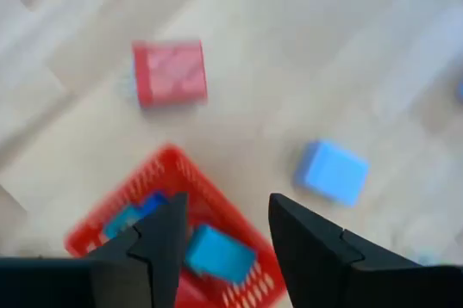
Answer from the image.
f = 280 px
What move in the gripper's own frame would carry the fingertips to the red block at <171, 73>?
Left 3.5 centimetres; up 4.1 centimetres; forward 13.2 centimetres.
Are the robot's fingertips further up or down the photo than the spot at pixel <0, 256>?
Up.
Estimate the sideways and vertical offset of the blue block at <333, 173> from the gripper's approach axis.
Right 11.3 centimetres; down 4.9 centimetres.
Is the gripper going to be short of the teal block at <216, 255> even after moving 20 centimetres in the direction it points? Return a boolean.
False
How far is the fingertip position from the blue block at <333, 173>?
18.8 centimetres.
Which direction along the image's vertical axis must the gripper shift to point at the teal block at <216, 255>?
Down.
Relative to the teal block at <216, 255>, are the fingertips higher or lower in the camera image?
Higher.
